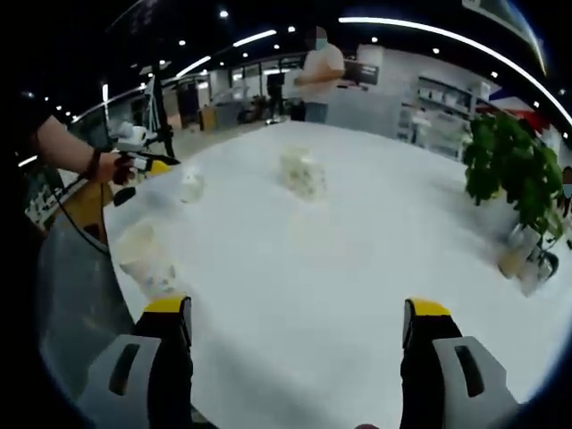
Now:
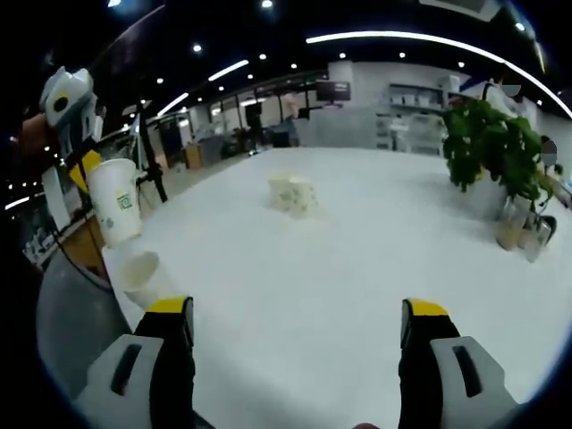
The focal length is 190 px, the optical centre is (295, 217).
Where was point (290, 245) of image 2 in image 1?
[293, 228]
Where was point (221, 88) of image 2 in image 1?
[245, 55]
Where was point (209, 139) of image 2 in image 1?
[227, 104]
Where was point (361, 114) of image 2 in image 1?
[385, 101]
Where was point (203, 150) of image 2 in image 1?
[219, 114]
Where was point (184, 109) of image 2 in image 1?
[204, 72]
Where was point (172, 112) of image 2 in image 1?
[191, 74]
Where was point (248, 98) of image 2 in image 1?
[272, 68]
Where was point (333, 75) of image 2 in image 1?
[362, 57]
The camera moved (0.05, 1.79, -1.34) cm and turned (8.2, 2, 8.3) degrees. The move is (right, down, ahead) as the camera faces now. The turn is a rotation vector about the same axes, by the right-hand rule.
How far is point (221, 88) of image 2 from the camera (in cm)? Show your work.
In image 1: (245, 55)
Lens distortion: too large to triangulate
Estimated depth ~ 486.7 cm
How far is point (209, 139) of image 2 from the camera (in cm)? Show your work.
In image 1: (227, 104)
Lens distortion: too large to triangulate
Estimated depth ~ 477.0 cm
